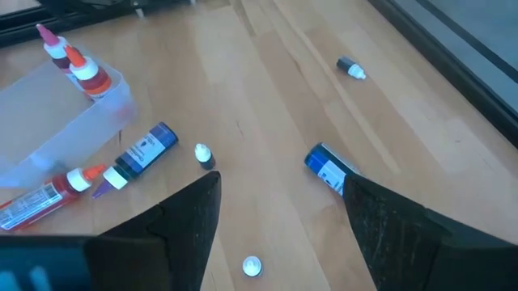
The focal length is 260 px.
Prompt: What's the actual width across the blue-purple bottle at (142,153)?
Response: 0.034 meters.

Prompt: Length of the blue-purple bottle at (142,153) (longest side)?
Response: 0.122 meters.

